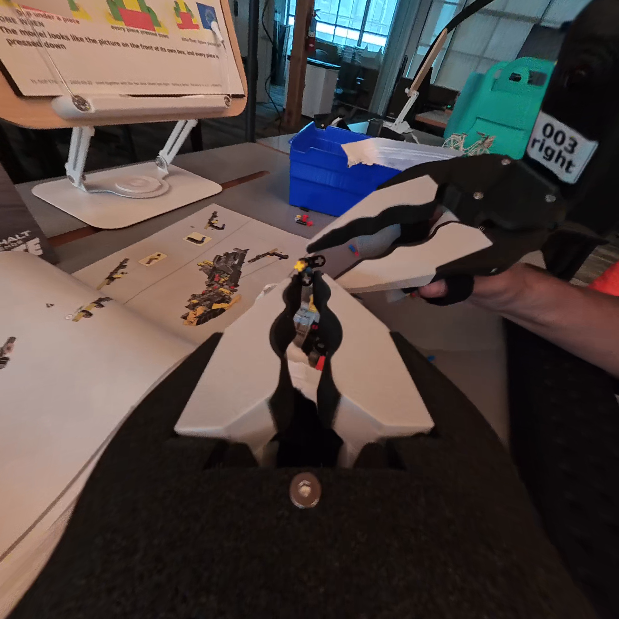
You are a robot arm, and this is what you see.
Prompt: The surface at column 345, row 456 closer than the surface at column 357, row 378? Reply YES or NO.
Response: NO

Prompt: Which of the two, the surface at column 264, row 451 or the surface at column 273, row 59, is further from the camera?
Response: The surface at column 273, row 59

Prompt: I'm trying to tell which is farther from the camera, the surface at column 496, row 105 or the surface at column 306, row 136.
Response: The surface at column 496, row 105

Prompt: the camera and the surface at column 236, row 380 less than 5 centimeters apart? Reply YES or NO.
Response: NO

Prompt: The surface at column 306, row 136 to the surface at column 357, row 378, how far? Report lengths in cm. A rough figure will do.
Response: 56 centimeters

